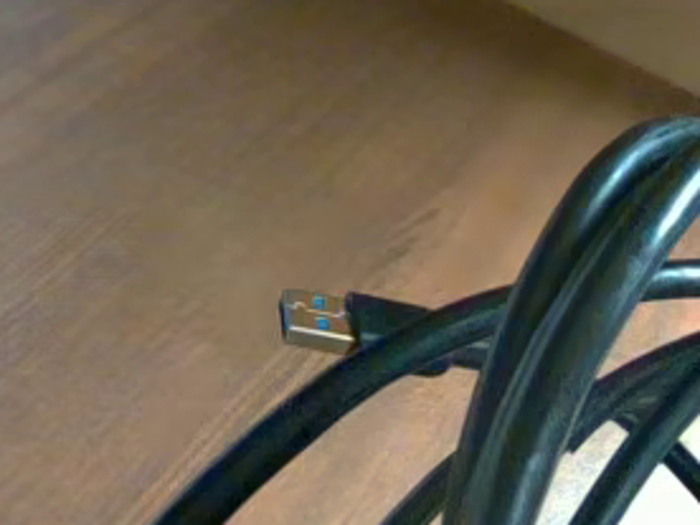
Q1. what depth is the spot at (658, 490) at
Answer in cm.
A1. 52.2cm

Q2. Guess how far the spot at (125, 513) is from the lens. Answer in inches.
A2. 18.1in

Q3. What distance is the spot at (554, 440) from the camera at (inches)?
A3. 2.9in

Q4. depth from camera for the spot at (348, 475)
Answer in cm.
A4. 49.6cm

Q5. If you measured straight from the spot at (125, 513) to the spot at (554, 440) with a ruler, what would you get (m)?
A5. 0.430m

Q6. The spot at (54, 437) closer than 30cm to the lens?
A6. no

